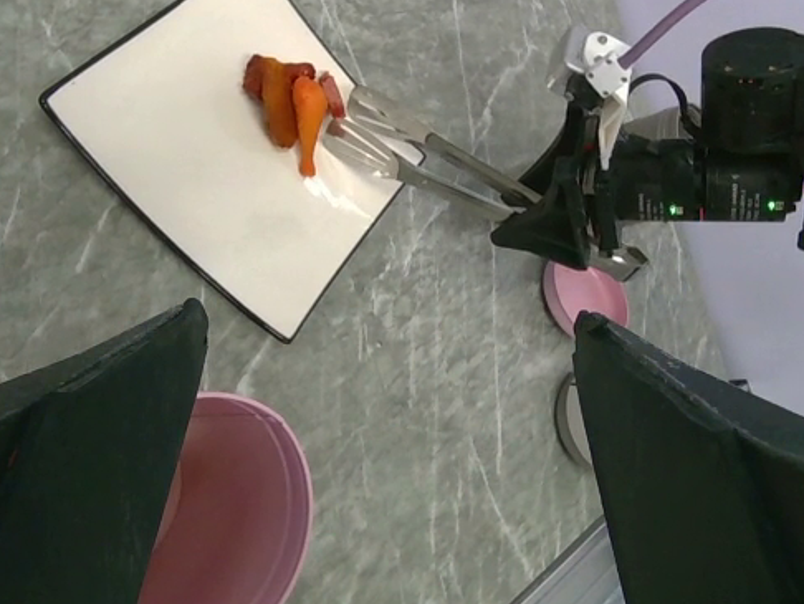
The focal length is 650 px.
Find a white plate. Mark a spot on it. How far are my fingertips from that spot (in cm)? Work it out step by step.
Where the fingertips would meet: at (387, 323), depth: about 14.9 cm
White plate: at (159, 113), depth: about 42.5 cm
Ahead = object depth - fingertip depth = 42.5 - 14.9 = 27.6 cm
Right of the fingertips: about -16.1 cm
Down from the fingertips: about -10.5 cm
Straight-line distance = sqrt(ahead^2 + right^2 + down^2) = sqrt(27.6^2 + (-16.1)^2 + (-10.5)^2) = 33.6 cm
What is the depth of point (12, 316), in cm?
35.9
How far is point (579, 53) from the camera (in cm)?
38.8
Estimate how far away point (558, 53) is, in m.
0.401
